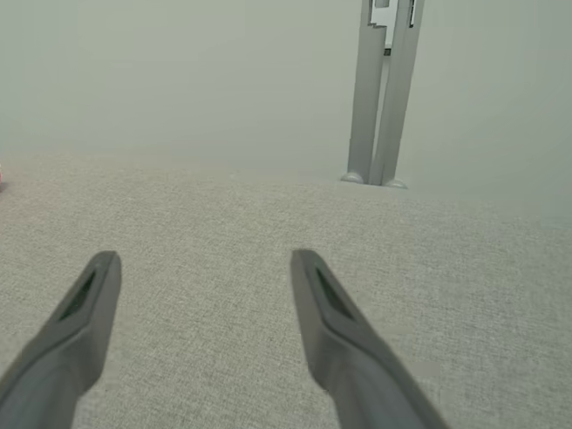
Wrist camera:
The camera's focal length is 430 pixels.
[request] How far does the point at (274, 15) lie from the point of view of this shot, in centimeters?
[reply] 68.9 cm.
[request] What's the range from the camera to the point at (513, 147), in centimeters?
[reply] 67.7 cm from the camera.
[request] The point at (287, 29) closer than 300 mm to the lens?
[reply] no
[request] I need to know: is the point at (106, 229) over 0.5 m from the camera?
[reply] no
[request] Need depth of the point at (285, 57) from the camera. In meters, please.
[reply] Its depth is about 0.715 m.
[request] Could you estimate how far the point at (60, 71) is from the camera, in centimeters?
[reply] 86.1 cm or so.
